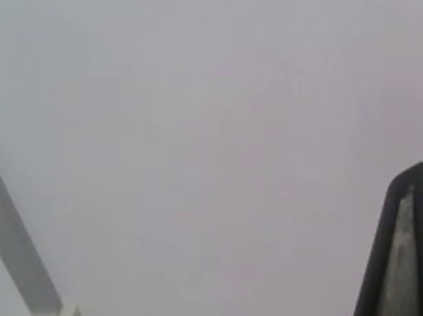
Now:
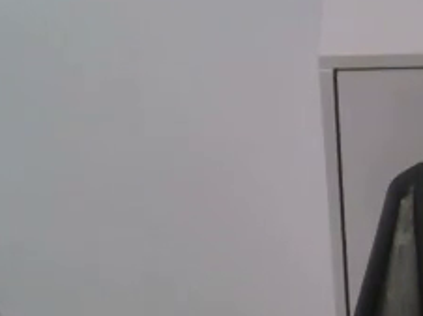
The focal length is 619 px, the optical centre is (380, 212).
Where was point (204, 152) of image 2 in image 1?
[345, 186]
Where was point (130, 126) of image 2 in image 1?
[267, 159]
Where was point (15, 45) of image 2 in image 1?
[155, 75]
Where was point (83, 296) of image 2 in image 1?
out of view
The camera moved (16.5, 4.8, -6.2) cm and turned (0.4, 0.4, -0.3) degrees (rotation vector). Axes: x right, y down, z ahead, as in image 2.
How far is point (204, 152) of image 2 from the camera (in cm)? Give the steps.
In image 1: (345, 186)
Lens distortion: small
Corrected for the turn = (345, 186) rotated by (-0.4, -0.4, 0.3) degrees = (341, 190)
Disparity in x = 341 - 204 = 137 px
Pixels from centre = 341 - 380 = -39 px
Depth = (focal length × move right - pixels from centre × move ahead) / disparity = (619 × 16.5 - (-39) × (-6.2)) / 137 = (10213.5 - 241.8) / 137 = 9971.7 / 137 = 72.8 cm
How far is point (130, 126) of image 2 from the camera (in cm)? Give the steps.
In image 1: (267, 159)
Lens distortion: small
Corrected for the turn = (267, 159) rotated by (-0.4, -0.4, 0.3) degrees = (263, 163)
Disparity in x = 263 - 130 = 133 px
Pixels from centre = 263 - 380 = -117 px
Depth = (focal length × move right - pixels from centre × move ahead) / disparity = (619 × 16.5 - (-117) × (-6.2)) / 133 = (10213.5 - 725.4) / 133 = 9488.1 / 133 = 71.3 cm
